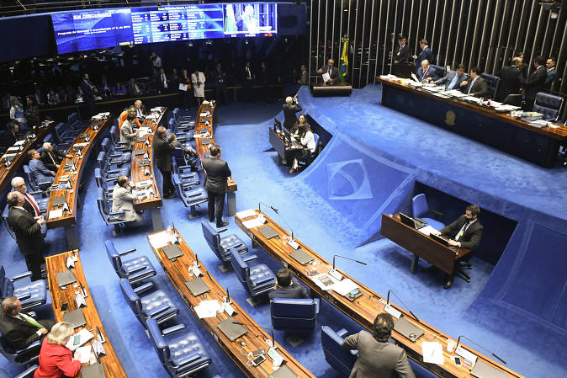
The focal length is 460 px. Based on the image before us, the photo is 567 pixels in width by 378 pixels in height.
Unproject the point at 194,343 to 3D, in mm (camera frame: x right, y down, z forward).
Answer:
(-1128, 1964, 5809)

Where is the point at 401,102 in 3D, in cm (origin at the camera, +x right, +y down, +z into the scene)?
(316, -232, 1227)

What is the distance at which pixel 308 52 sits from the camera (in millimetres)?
16515

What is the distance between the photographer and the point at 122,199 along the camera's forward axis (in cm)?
870

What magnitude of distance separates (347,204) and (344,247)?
140cm

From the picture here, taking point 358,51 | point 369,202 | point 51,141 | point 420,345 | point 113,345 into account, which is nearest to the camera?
point 420,345

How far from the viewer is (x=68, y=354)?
506cm

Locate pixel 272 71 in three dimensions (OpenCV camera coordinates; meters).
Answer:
(-0.47, -4.89, 18.88)

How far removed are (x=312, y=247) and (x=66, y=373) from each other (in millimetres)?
4698

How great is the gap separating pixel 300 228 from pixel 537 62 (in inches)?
242

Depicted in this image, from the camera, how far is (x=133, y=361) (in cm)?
618

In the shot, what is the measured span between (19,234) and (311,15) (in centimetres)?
1223

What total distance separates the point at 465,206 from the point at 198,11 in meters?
10.9

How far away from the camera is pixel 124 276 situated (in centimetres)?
718

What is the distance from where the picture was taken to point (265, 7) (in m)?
15.3

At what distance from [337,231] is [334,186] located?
4.89ft

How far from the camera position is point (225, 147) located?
13377 mm

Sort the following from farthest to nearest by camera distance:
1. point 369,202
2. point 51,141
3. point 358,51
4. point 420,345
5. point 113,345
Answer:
1. point 358,51
2. point 51,141
3. point 369,202
4. point 113,345
5. point 420,345

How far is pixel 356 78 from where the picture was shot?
1571 centimetres

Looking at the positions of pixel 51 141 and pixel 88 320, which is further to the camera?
pixel 51 141

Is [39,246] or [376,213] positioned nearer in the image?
[39,246]

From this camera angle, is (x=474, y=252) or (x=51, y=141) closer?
(x=474, y=252)

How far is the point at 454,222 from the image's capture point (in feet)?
24.3
